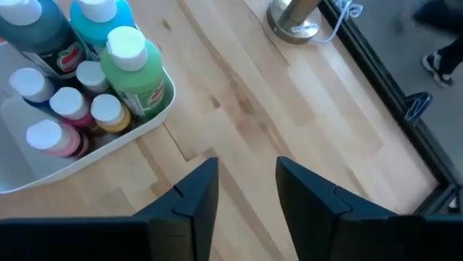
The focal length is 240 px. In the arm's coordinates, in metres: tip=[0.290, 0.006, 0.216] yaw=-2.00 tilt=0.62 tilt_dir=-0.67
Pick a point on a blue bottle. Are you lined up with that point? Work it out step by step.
Blue bottle: pixel (36, 28)
Where the gripper would land if lowered straight down: (209, 180)
Gap right in the picture ~ -0.154 m
Gap up in the picture ~ 0.111 m
Picture right, in the arm's axes = (cos(yaw), sin(yaw)) = (cos(-2.00), sin(-2.00)) = (-0.416, -0.909)
Picture up, in the arm's axes = (-sin(yaw), cos(yaw)) = (0.909, -0.416)
Move = gap right * picture right + gap up * picture up = -0.154 * (-0.416, -0.909) + 0.111 * (0.909, -0.416) = (0.165, 0.094) m
Target = tip + move = (0.290, 0.006) + (0.165, 0.094) = (0.455, 0.100) m
Distance to move = sqrt(0.165**2 + 0.094**2) = 0.190 m
Lined up (within 0.02 m)? 0.190 >= 0.02, so no
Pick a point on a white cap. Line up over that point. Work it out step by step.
White cap: pixel (126, 44)
Where the gripper would land if lowered straight down: (209, 180)
Gap right in the picture ~ -0.080 m
Gap up in the picture ~ 0.093 m
Picture right, in the arm's axes = (cos(yaw), sin(yaw)) = (cos(-2.00), sin(-2.00)) = (-0.416, -0.909)
Picture up, in the arm's axes = (-sin(yaw), cos(yaw)) = (0.909, -0.416)
Move = gap right * picture right + gap up * picture up = -0.080 * (-0.416, -0.909) + 0.093 * (0.909, -0.416) = (0.118, 0.034) m
Target = tip + move = (0.290, 0.006) + (0.118, 0.034) = (0.408, 0.040) m
Distance to move = sqrt(0.118**2 + 0.034**2) = 0.123 m
Already lined up (within 0.02 m)? 0.123 >= 0.02, so no
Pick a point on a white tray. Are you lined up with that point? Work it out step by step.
White tray: pixel (31, 169)
Where the gripper would land if lowered straight down: (209, 180)
Gap right in the picture ~ -0.216 m
Gap up in the picture ~ 0.009 m
Picture right, in the arm's axes = (cos(yaw), sin(yaw)) = (cos(-2.00), sin(-2.00)) = (-0.416, -0.909)
Picture up, in the arm's axes = (-sin(yaw), cos(yaw)) = (0.909, -0.416)
Move = gap right * picture right + gap up * picture up = -0.216 * (-0.416, -0.909) + 0.009 * (0.909, -0.416) = (0.098, 0.193) m
Target = tip + move = (0.290, 0.006) + (0.098, 0.193) = (0.388, 0.199) m
Distance to move = sqrt(0.098**2 + 0.193**2) = 0.216 m
Lined up (within 0.02 m)? 0.216 >= 0.02, so no
